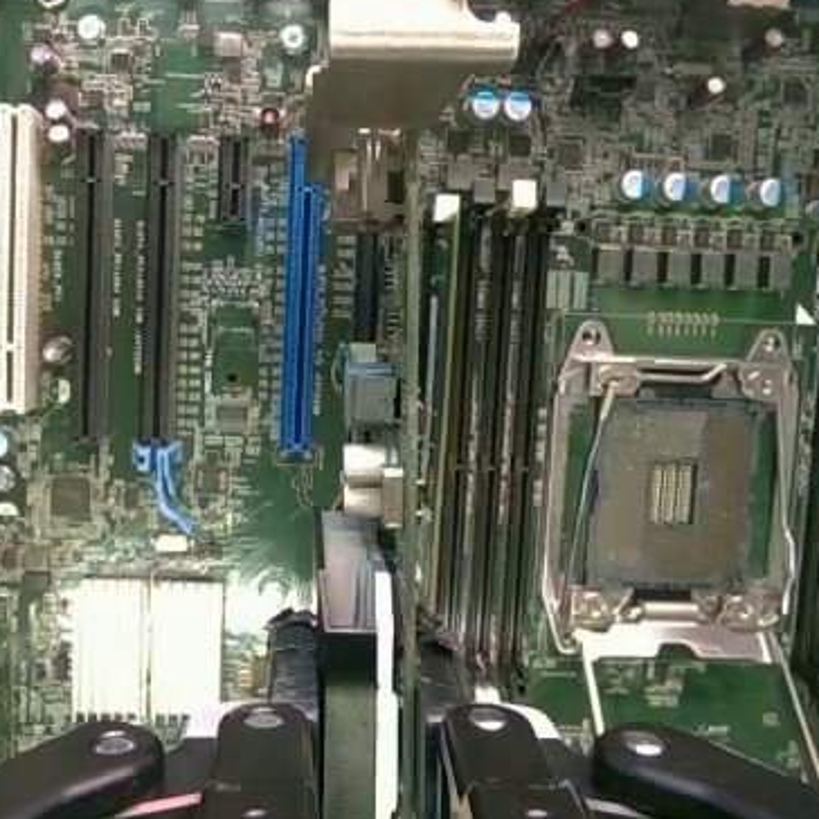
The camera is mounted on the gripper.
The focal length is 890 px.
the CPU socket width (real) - 7.6cm.
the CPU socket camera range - 27.0cm.
